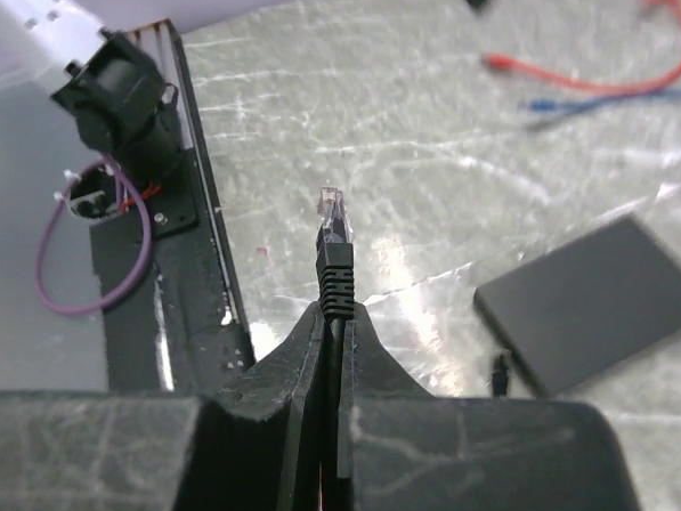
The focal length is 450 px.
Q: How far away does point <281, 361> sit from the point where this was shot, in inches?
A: 3.7 in
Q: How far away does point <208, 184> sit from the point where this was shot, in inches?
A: 19.9 in
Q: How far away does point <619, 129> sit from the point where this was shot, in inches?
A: 18.2 in
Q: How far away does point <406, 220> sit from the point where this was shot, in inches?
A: 17.5 in
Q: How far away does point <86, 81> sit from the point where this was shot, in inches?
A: 14.8 in
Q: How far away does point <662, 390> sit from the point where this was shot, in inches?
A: 13.1 in
